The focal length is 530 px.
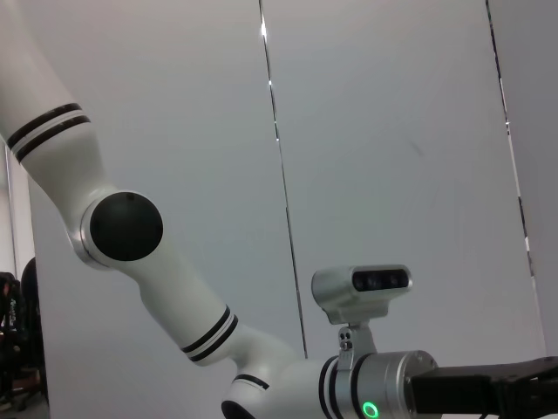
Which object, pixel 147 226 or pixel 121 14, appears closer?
pixel 147 226

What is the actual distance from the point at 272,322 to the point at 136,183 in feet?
1.016

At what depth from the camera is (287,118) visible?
896 mm

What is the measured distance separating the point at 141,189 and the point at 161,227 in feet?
1.103

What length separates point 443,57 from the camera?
0.950m

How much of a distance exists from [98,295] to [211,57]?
0.422m

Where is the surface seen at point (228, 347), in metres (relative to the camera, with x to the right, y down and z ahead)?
(-0.059, 0.144, 0.556)

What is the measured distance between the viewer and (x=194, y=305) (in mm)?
538

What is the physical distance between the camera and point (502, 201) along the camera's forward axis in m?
0.937

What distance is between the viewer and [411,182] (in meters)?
0.920

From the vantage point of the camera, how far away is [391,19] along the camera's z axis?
0.944 metres

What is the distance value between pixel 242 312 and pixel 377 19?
0.558 meters

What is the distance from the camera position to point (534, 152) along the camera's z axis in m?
0.884

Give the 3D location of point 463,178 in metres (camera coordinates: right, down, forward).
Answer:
(0.314, -0.057, 0.933)

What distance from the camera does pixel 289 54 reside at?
907 mm

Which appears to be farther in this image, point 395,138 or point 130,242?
point 395,138

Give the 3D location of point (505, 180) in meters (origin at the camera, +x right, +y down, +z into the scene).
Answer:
(0.389, -0.054, 0.940)

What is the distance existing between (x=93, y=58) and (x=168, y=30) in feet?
0.419

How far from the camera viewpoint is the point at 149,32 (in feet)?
2.841

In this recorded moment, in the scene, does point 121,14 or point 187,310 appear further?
point 121,14

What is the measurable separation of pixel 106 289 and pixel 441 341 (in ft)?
1.814
